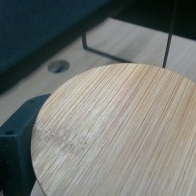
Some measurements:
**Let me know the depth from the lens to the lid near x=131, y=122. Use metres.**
0.076 metres

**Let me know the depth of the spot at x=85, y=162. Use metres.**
0.068 metres

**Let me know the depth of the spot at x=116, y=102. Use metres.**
0.081 metres

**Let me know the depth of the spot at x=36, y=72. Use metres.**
0.471 metres

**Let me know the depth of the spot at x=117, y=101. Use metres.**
0.081 metres

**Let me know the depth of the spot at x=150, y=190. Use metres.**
0.062 metres

